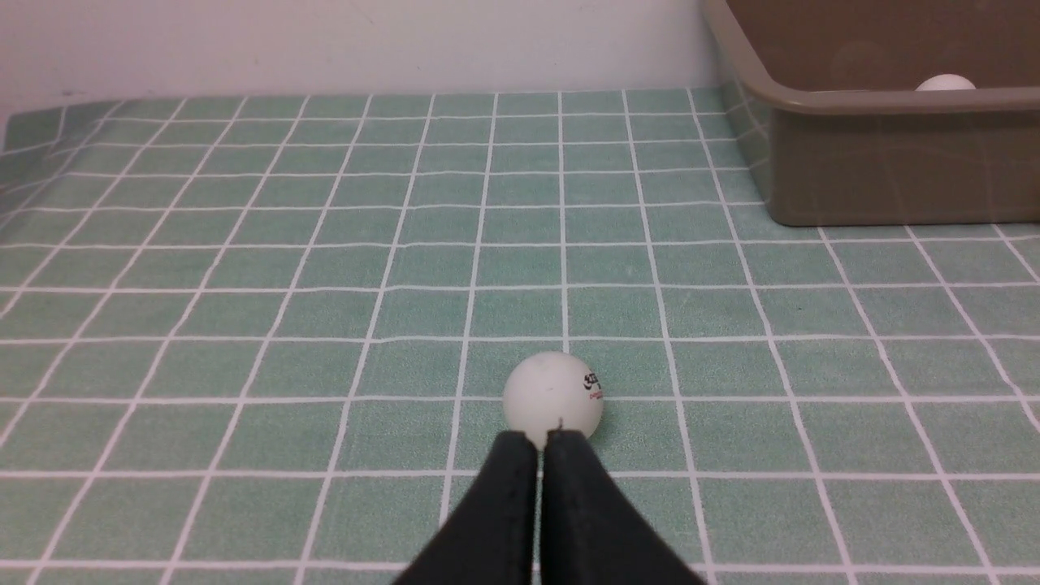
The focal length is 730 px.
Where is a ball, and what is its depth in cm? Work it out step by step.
Pixel: (554, 391)
Edges: (504, 411), (599, 384)
Apparent span = √((599 - 504)² + (411 - 384)²) = 99 px
Actual span ≈ 3.8 cm
Distance from the camera = focal length × actual span / apparent span = 730 × 3.8 / 99 = 28.0 cm
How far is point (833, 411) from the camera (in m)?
0.296
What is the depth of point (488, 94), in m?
0.539
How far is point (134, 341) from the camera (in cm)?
34.0
